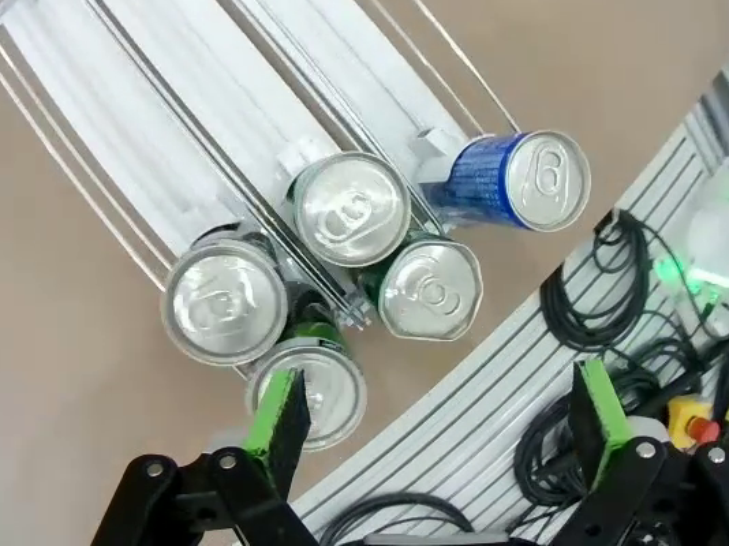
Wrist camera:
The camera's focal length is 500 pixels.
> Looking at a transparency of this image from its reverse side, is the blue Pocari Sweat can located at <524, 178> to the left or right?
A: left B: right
A
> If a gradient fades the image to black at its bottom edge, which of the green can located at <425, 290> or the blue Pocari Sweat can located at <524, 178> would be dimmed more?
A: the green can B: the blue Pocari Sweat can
A
